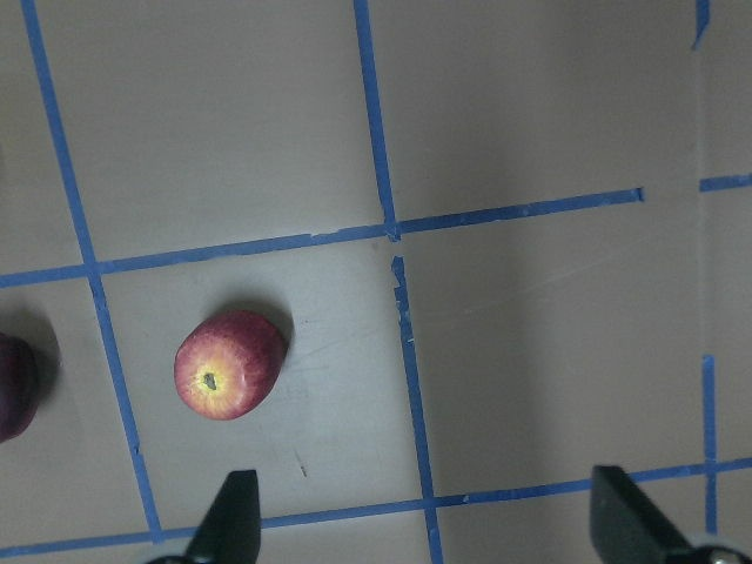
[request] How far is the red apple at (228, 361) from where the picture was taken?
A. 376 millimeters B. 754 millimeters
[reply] A. 376 millimeters
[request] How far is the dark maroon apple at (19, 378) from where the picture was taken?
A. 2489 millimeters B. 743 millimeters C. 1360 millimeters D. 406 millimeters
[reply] D. 406 millimeters
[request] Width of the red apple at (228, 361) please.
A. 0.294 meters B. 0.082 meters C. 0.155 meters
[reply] B. 0.082 meters
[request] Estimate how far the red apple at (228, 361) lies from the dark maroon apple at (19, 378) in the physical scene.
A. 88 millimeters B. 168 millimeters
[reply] B. 168 millimeters
